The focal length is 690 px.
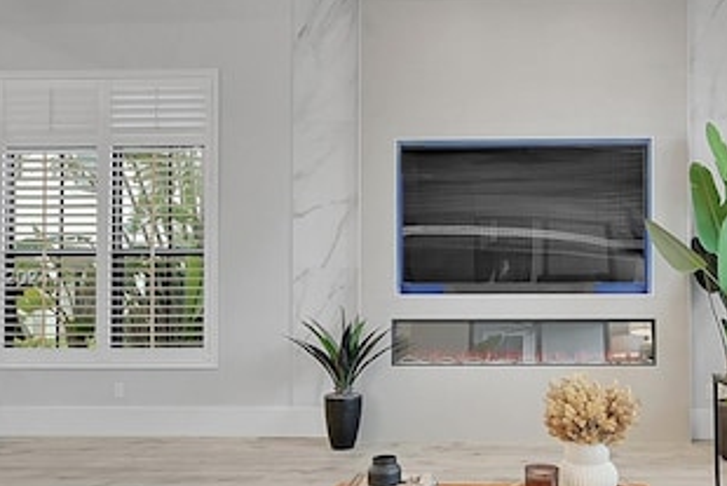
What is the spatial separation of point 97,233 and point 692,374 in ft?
13.7

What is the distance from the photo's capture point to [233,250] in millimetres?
5035

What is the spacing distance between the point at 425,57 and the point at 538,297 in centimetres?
176

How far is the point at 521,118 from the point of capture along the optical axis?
14.9 ft

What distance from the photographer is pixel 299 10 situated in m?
5.04

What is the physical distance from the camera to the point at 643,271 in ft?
14.1

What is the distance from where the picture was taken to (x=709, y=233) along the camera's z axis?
385 centimetres

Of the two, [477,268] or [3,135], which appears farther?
[3,135]

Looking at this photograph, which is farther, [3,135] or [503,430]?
[3,135]

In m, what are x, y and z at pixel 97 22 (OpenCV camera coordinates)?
(-1.77, -1.51, 5.36)

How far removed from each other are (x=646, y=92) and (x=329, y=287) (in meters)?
2.50

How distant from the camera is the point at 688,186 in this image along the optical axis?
14.0 feet

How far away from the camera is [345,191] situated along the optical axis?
4.88 metres

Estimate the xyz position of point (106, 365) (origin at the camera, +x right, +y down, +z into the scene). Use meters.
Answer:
(-1.69, 0.85, 5.13)

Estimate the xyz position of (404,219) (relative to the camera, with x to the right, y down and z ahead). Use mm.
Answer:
(304, -152, 4693)

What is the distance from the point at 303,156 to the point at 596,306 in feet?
7.36

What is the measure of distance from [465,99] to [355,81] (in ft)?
2.57

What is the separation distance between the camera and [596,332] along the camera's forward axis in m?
4.41

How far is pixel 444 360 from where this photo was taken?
4.58 meters

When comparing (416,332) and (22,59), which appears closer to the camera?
(416,332)

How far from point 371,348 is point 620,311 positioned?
1.66m
